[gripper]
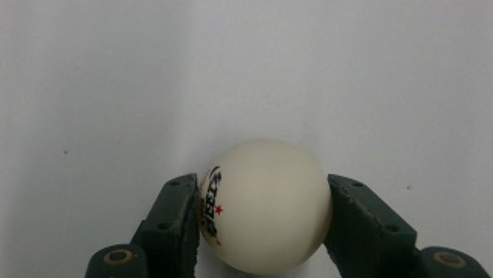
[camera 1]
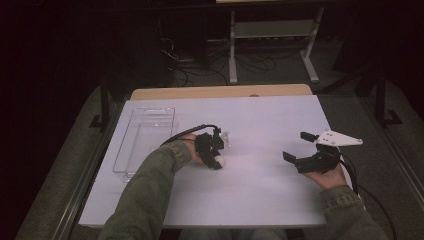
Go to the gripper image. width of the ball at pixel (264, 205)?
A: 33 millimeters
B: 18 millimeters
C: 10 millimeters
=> A
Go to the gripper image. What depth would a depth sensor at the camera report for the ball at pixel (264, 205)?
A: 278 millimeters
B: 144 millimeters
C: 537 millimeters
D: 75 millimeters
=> D
